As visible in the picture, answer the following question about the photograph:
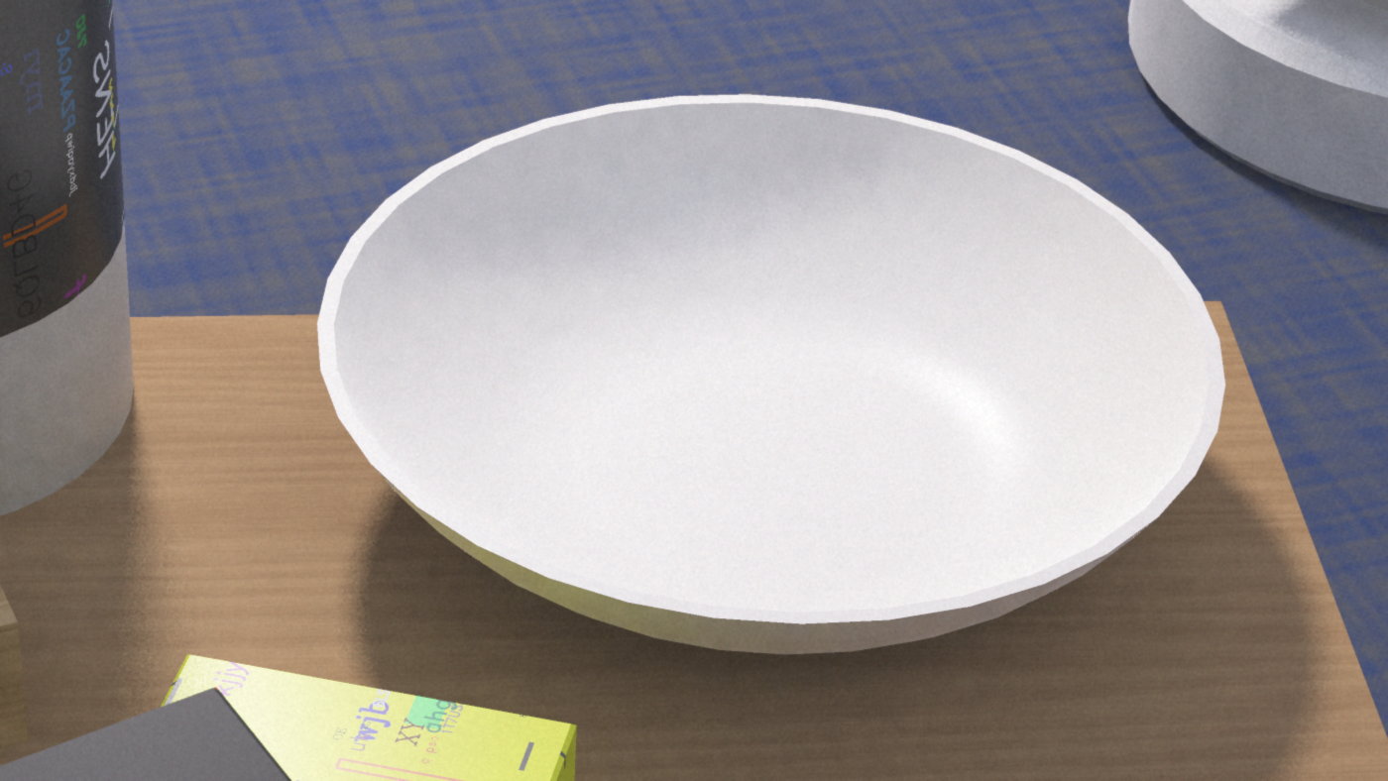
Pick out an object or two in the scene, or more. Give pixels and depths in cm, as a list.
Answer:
- bowl [769, 369]: 69.1 cm

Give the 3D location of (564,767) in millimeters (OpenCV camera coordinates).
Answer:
(-21, 61, 561)

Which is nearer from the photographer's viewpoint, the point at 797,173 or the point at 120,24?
the point at 797,173

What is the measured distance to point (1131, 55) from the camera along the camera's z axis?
2.645 feet

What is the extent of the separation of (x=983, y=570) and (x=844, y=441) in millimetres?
48

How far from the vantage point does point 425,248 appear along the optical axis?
67.6 cm

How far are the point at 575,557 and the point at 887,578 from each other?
0.06 metres

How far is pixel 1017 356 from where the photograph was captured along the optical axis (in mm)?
685

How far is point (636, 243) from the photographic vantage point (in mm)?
703

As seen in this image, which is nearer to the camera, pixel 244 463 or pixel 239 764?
pixel 239 764

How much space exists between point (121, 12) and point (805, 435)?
22.0 centimetres

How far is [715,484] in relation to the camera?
0.66 metres

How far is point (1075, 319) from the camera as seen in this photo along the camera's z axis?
2.234 feet

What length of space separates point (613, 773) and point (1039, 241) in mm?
157

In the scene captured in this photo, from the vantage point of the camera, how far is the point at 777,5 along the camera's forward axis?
0.82m

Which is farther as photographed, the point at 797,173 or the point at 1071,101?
the point at 1071,101

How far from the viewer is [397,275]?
26.28 inches

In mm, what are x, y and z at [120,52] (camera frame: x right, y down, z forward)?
(-130, -77, 785)
